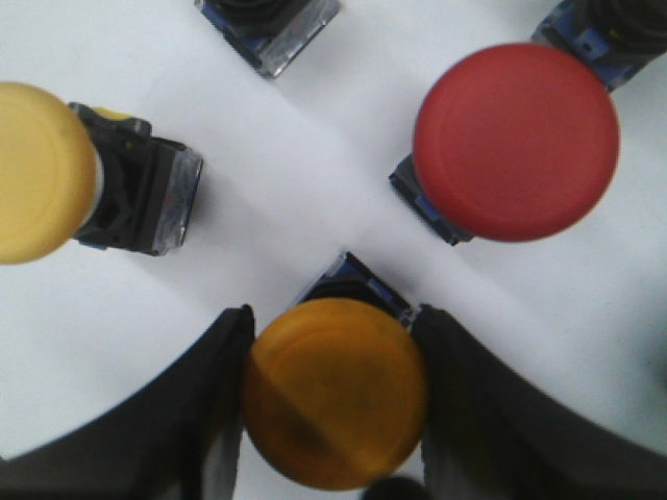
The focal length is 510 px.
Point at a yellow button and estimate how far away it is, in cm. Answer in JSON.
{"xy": [336, 394], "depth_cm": 10.1}
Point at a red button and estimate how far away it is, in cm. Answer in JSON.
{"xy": [516, 141], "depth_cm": 9.7}
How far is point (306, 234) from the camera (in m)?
0.18
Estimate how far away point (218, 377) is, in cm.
9.3
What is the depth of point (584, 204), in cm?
9.7
